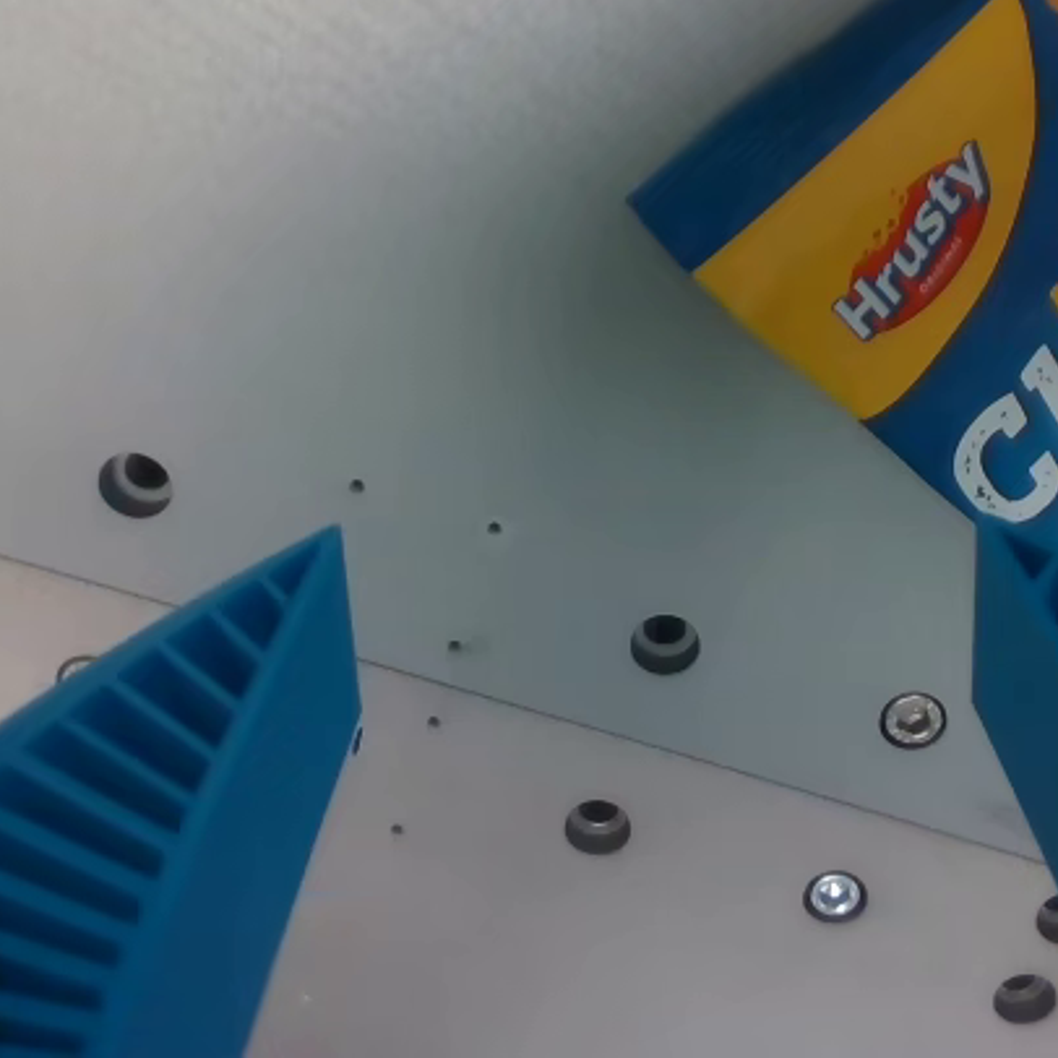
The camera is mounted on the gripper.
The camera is 35.4 centimetres above the work surface.
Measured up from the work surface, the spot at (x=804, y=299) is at 3.3 centimetres.
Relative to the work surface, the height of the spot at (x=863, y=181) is 3.2 centimetres.
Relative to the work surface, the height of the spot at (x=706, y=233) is 3.4 centimetres.
